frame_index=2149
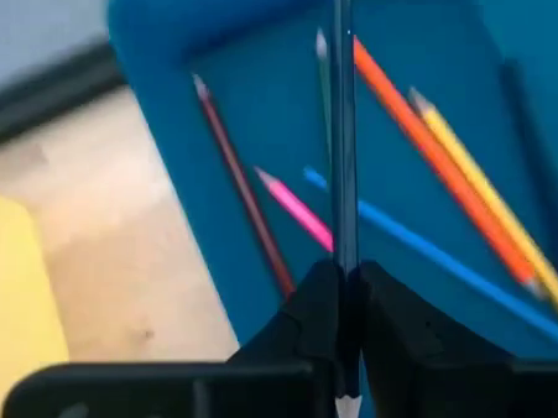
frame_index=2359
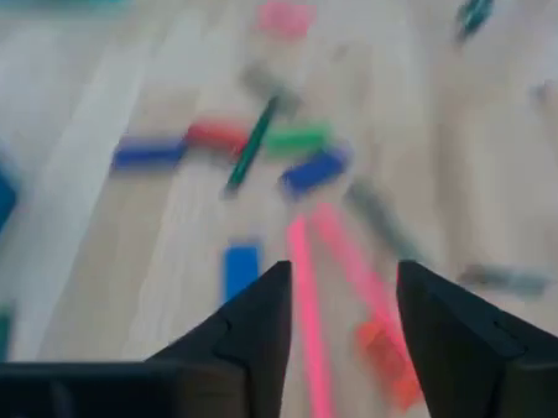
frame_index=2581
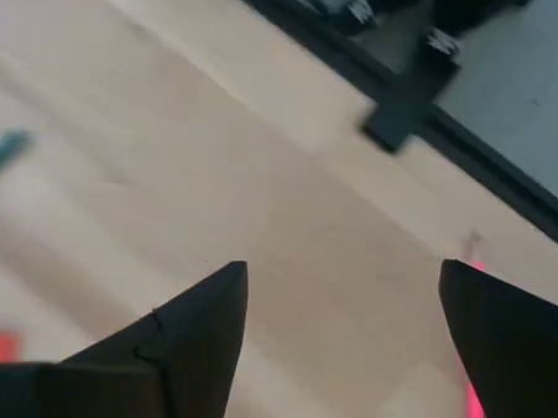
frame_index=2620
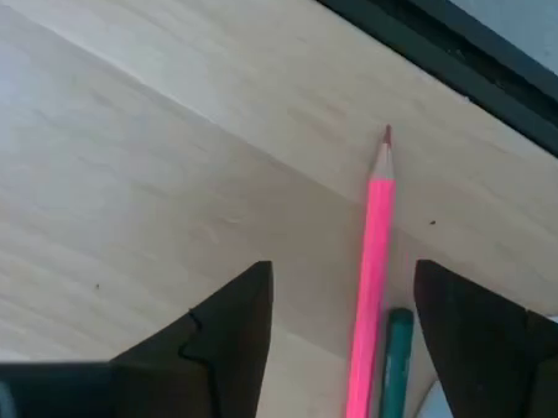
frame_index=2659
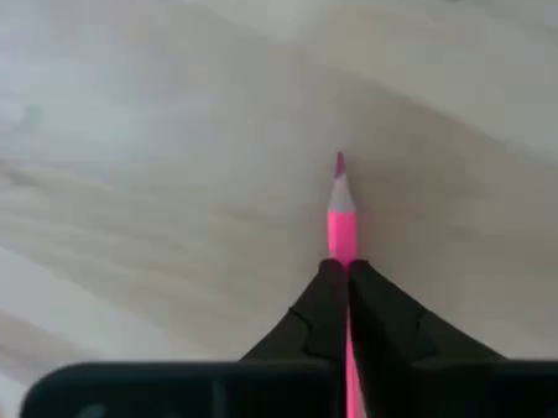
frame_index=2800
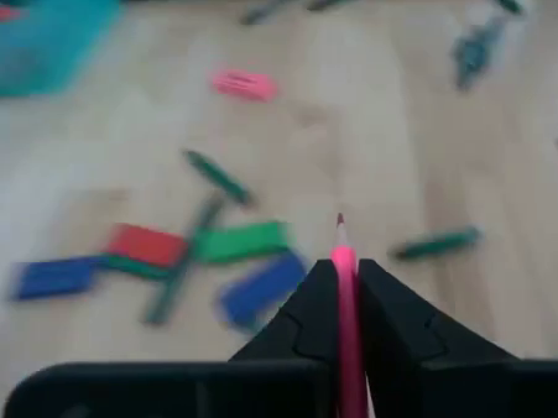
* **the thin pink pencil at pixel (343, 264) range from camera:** 10.1 centimeters
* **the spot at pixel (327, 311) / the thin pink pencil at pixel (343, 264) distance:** 2.8 centimeters
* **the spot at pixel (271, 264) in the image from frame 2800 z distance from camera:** 21.4 centimeters
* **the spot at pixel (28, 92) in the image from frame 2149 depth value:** 20.6 centimeters
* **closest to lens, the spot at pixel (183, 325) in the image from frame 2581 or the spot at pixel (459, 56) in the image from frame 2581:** the spot at pixel (183, 325) in the image from frame 2581
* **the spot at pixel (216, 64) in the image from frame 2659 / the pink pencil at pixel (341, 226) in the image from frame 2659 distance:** 5.4 centimeters
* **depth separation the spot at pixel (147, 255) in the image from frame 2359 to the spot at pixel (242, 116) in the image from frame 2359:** 6.2 centimeters
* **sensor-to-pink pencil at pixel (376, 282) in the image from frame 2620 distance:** 12.6 centimeters
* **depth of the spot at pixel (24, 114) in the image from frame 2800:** 34.8 centimeters
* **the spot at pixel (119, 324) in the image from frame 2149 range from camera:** 21.2 centimeters
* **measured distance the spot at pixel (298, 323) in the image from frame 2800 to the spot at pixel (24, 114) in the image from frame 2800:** 36.5 centimeters
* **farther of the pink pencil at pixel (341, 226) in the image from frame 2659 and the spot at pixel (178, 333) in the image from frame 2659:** the spot at pixel (178, 333) in the image from frame 2659
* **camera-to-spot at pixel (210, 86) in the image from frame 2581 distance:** 21.4 centimeters
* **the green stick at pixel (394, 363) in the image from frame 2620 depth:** 13.0 centimeters
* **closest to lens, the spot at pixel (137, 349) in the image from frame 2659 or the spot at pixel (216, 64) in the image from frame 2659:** the spot at pixel (216, 64) in the image from frame 2659
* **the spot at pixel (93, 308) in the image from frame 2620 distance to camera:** 13.0 centimeters
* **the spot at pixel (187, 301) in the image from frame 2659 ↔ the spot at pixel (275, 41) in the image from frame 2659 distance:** 7.7 centimeters
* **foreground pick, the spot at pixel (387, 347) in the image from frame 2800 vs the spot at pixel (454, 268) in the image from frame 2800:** the spot at pixel (387, 347) in the image from frame 2800
